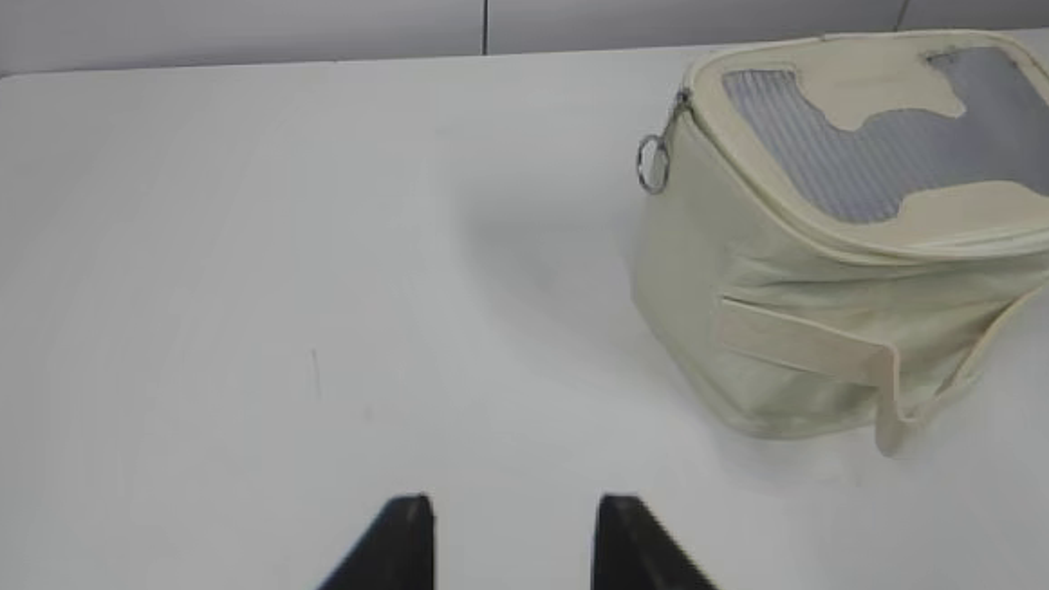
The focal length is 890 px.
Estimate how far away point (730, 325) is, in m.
0.400
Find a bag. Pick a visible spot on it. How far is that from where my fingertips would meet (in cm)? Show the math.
Where the fingertips would meet: at (513, 575), depth ≈ 12.0 cm
Bag: at (818, 296), depth ≈ 37.2 cm
Forward = object depth - fingertip depth = 37.2 - 12.0 = 25.2 cm
Right of the fingertips ≈ 13.3 cm
Down from the fingertips ≈ -4.2 cm
Distance = √(forward² + right² + down²) = √(25.2² + 13.3² + (-4.2)²) = 28.8 cm
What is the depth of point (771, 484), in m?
0.418
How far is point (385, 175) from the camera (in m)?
0.579
